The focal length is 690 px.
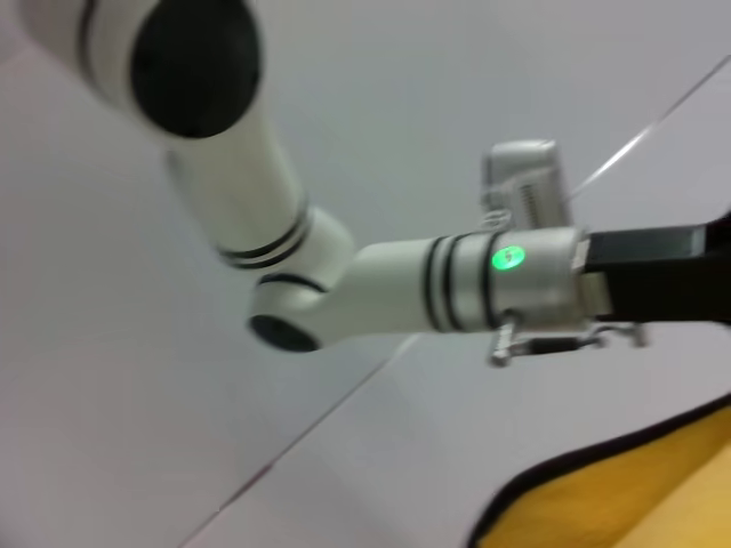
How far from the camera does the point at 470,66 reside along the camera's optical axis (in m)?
0.619

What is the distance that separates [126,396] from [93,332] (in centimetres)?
5.6

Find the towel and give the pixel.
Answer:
[640,491]

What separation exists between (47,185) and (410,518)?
15.92 inches

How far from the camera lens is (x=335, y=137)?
59.0cm

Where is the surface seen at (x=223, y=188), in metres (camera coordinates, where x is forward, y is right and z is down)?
(0.358, -0.078, -0.045)

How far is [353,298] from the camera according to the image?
42.5cm

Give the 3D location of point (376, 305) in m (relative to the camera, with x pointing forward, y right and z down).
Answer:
(0.418, 0.002, 0.018)

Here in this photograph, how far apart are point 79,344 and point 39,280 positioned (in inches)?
2.21

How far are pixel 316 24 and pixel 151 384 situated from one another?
324mm

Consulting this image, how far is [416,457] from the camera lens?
611 mm

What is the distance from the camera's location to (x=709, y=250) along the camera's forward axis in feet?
1.086

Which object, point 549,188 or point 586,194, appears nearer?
point 549,188

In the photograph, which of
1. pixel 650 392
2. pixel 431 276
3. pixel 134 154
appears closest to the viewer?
pixel 431 276

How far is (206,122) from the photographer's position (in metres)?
0.304

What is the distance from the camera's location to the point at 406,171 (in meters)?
0.608

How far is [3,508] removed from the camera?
51.6 cm

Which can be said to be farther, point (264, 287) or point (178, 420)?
point (178, 420)
